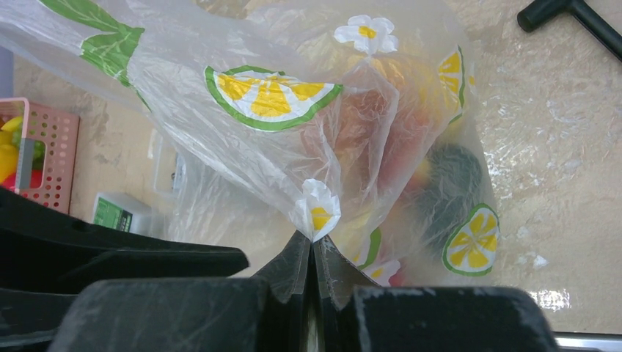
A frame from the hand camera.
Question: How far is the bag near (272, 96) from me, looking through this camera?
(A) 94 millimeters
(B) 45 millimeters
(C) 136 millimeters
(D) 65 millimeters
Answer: (C) 136 millimeters

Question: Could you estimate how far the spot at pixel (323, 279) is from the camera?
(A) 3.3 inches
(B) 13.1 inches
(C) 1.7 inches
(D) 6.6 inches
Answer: (A) 3.3 inches

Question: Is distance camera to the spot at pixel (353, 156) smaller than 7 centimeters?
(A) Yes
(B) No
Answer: (B) No

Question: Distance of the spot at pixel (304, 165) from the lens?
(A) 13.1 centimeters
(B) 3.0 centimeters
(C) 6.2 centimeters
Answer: (A) 13.1 centimeters

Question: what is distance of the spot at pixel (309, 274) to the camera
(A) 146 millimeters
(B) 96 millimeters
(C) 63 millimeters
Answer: (B) 96 millimeters

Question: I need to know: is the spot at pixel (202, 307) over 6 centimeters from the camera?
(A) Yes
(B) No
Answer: (B) No

